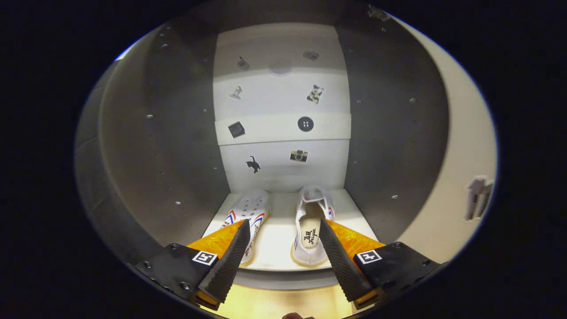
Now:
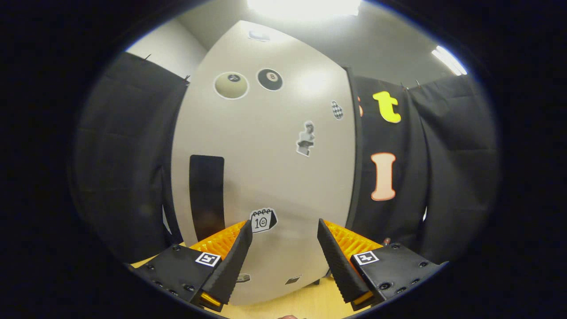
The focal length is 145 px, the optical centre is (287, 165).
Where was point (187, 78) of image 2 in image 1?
out of view
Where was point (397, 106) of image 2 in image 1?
out of view
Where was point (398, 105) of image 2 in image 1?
out of view
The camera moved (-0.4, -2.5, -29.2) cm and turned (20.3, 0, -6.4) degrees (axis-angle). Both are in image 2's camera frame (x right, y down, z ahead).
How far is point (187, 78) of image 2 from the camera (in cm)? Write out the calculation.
Match in image 1: out of view, so can't triangulate
Depth: about 87.0 cm
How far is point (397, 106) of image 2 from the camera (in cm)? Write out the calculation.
Match in image 1: out of view, so can't triangulate
Depth: about 61.7 cm
